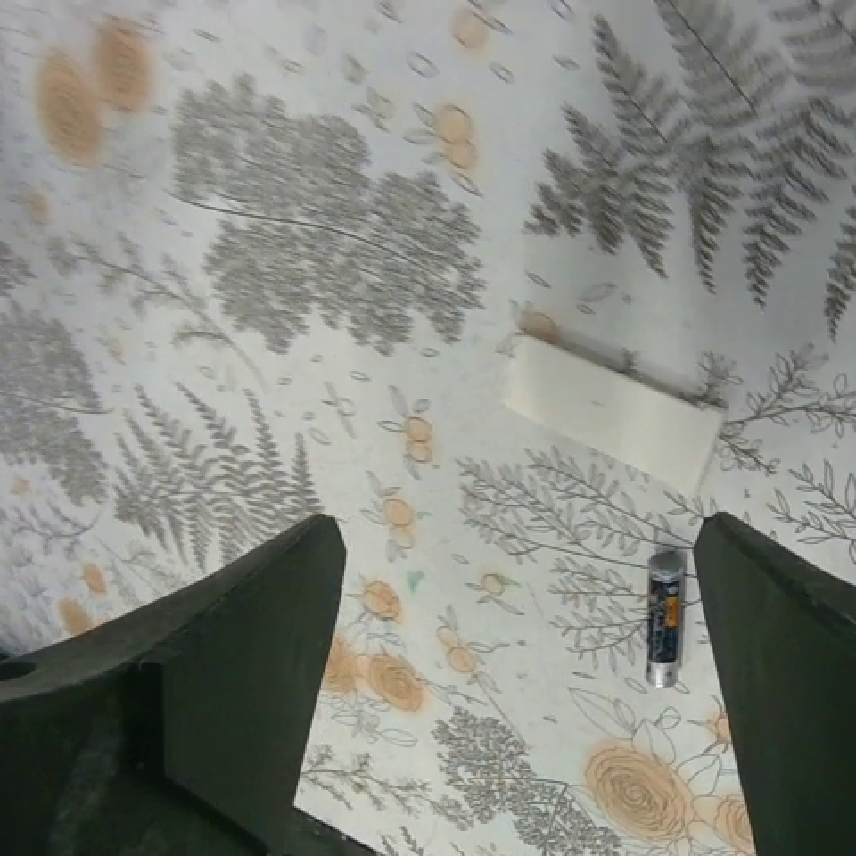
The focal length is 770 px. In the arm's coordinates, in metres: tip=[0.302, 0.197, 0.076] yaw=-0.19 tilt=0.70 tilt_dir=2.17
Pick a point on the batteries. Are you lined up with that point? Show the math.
Batteries: pixel (666, 617)
Going straight down, the gripper lands at: (655, 415)
Error right in the picture ≈ 0.007 m
Error up in the picture ≈ -0.060 m
Picture right, in the arm's axes = (cos(yaw), sin(yaw)) = (cos(-0.19), sin(-0.19)) = (0.982, -0.189)
Picture up, in the arm's axes = (-sin(yaw), cos(yaw)) = (0.189, 0.982)
Move = error right * picture right + error up * picture up = 0.007 * (0.982, -0.189) + (-0.060) * (0.189, 0.982) = (-0.004, -0.060) m
New position = tip + move = (0.302, 0.197) + (-0.004, -0.060) = (0.298, 0.137) m
Distance to move = sqrt((-0.004)^2 + (-0.060)^2) = 0.060 m
Lined up (within 0.02 m)? 0.060 >= 0.02, so no
